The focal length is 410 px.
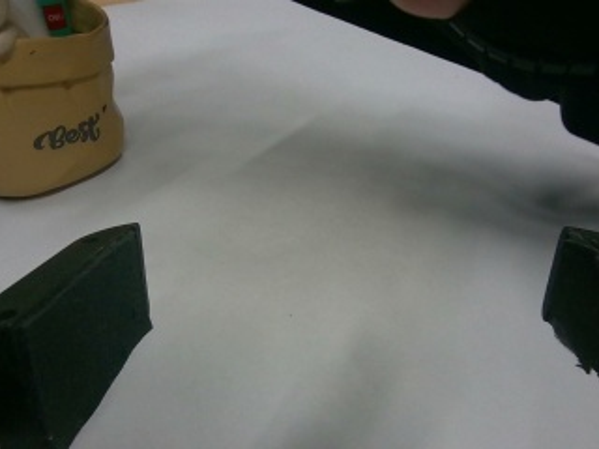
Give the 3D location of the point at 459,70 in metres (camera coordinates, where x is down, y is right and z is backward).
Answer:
(-0.184, 0.190, -0.477)

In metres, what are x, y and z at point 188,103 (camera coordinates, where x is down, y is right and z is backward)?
(-0.090, -0.083, -0.306)

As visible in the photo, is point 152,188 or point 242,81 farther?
point 242,81

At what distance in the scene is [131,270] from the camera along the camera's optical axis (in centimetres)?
8.5

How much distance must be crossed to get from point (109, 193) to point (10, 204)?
4.5cm

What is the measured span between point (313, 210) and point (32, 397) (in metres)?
0.192

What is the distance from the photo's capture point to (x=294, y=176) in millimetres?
262

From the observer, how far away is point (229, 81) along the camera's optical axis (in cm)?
34.6

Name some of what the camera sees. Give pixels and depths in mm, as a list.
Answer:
- tan pot (23, 113): 177 mm

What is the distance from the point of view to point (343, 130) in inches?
12.58

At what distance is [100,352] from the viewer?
0.074 m

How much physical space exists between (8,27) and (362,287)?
187mm

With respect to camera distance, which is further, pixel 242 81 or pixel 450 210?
pixel 242 81

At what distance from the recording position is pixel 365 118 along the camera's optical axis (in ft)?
1.119

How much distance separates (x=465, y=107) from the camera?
401 mm

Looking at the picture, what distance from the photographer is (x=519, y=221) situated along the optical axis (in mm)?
274

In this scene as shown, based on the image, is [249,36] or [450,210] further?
[249,36]

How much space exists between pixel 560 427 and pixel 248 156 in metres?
0.220
